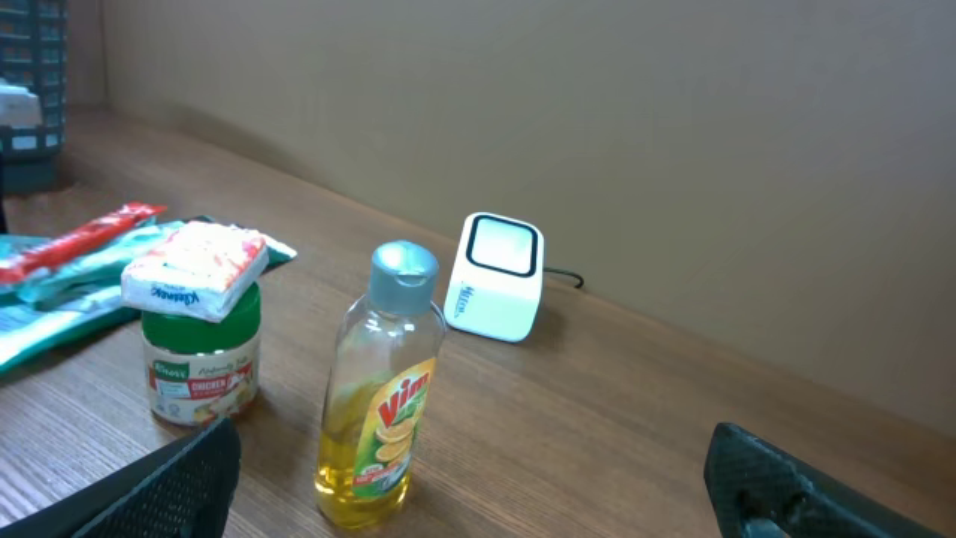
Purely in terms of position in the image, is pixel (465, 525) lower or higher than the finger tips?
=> lower
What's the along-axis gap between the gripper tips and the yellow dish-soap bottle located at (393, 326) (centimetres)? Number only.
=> 12.2
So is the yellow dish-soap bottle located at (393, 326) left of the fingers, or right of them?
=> left
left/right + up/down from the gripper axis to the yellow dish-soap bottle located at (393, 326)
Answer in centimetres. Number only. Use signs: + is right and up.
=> [-3.8, -4.8]
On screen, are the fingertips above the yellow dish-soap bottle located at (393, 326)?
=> no
